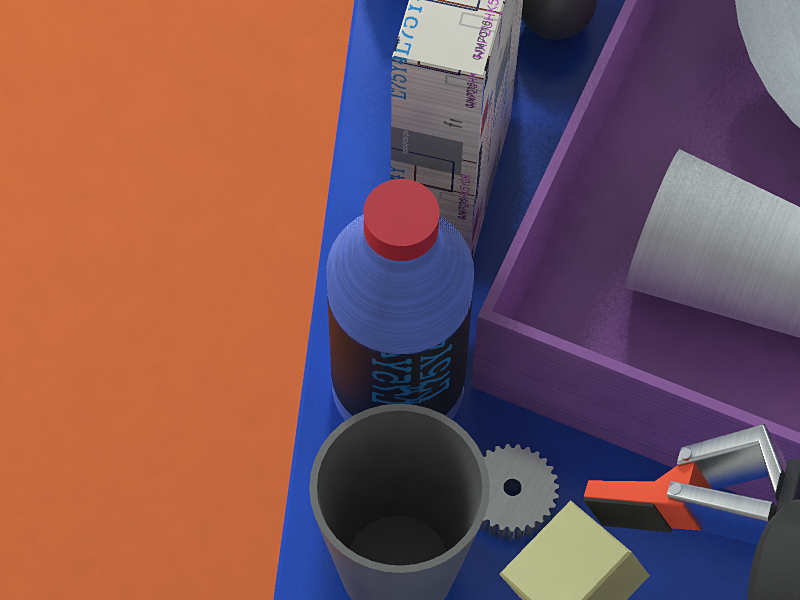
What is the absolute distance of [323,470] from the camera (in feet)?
2.892

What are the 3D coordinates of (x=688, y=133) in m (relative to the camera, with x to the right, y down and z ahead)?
(0.141, -0.081, 1.055)

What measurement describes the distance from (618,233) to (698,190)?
0.241 feet

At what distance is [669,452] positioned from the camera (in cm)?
96.8

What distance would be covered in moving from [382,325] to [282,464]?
103.5cm

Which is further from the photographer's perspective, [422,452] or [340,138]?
[340,138]

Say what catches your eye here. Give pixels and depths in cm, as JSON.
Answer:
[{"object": "box", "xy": [454, 101], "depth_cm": 88.3}, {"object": "gear", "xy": [528, 487], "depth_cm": 96.1}]

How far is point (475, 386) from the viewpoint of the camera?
0.996 metres

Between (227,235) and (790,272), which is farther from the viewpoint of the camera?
(227,235)

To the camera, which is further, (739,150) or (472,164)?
(739,150)

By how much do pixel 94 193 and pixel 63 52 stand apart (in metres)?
0.160

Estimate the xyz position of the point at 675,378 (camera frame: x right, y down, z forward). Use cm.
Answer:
(12.7, 3.6, 99.7)

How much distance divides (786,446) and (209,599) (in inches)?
39.62

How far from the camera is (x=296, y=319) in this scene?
1963 millimetres

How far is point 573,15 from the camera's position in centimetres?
105.3

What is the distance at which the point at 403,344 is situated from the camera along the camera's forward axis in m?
0.887

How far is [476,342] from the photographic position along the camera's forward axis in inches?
37.56

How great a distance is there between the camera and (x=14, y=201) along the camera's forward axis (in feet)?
6.607
